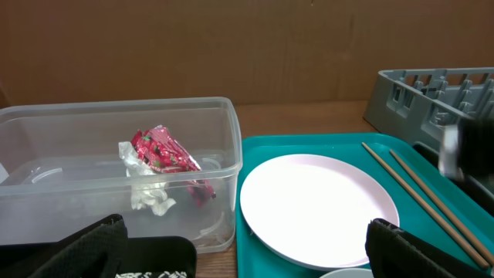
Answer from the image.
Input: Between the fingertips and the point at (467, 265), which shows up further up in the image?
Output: In the image, the fingertips appear further up.
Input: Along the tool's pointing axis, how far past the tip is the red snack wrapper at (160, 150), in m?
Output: Close to 0.204 metres.
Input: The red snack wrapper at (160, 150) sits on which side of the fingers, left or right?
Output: Left.
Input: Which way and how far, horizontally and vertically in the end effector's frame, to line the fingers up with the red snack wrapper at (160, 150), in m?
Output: Aligning the claw with the red snack wrapper at (160, 150) in the end effector's frame takes 0.109 metres to the left and 0.078 metres down.
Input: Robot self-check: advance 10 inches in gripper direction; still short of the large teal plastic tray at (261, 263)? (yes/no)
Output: no
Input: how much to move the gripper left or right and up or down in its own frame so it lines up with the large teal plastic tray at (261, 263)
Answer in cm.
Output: The gripper should go 1.4 centimetres to the right and 15.4 centimetres down.
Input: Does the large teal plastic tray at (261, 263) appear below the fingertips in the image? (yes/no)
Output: Yes.
